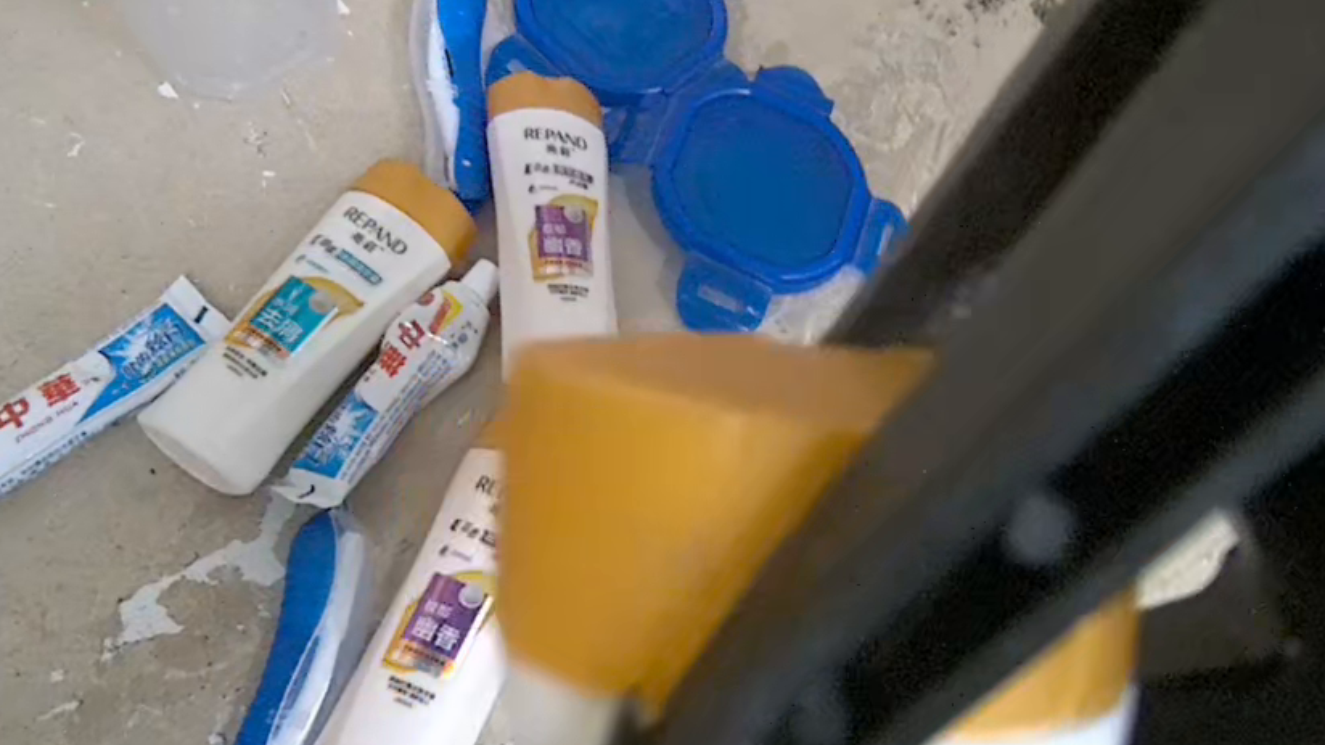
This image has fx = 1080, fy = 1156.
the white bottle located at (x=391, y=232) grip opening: 0.034 metres
